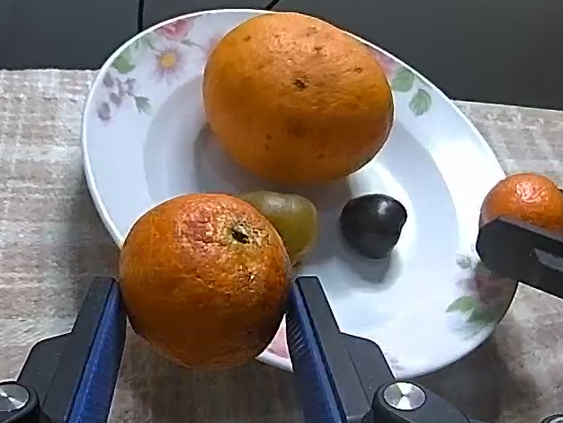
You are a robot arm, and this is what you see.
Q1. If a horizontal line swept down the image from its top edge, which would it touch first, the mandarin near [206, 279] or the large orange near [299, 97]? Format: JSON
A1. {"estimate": "the large orange"}

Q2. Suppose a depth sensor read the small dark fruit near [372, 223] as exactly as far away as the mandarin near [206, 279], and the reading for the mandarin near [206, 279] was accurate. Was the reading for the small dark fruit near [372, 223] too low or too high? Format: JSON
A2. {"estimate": "too low"}

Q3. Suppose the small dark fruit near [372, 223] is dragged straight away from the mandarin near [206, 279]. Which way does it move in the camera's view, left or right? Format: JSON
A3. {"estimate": "right"}

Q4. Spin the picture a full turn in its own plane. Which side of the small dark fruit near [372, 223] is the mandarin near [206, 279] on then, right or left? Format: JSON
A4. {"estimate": "left"}

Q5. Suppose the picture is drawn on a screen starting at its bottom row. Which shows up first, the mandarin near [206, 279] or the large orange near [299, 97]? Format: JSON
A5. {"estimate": "the mandarin"}

